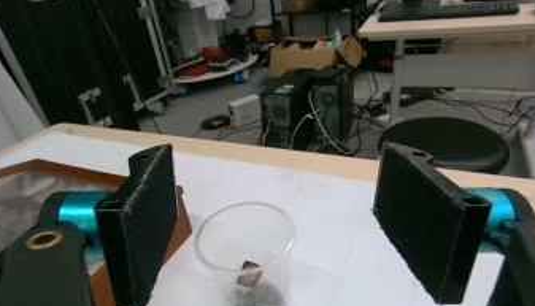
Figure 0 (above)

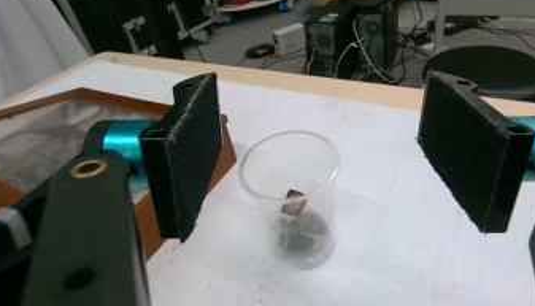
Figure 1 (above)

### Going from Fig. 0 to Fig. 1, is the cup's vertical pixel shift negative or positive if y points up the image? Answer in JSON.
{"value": "positive"}

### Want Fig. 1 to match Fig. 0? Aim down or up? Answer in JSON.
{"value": "up"}

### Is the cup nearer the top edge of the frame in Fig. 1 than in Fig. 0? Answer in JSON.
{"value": "yes"}

